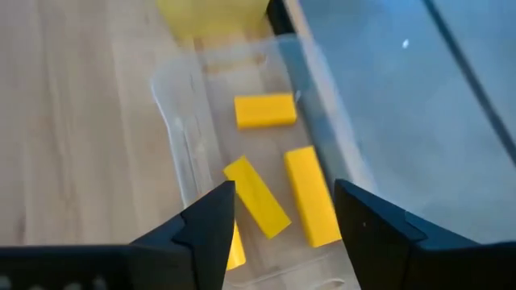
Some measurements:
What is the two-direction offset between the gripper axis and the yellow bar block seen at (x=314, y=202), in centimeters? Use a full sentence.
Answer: To center the yellow bar block seen at (x=314, y=202) on the tool axis, the gripper moves 3.8 centimeters to the right and 7.8 centimeters down.
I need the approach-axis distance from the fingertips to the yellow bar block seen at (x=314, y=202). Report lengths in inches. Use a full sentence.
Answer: Measured along the approach axis, the fingertips are short of the yellow bar block seen at (x=314, y=202) by 4.4 inches.
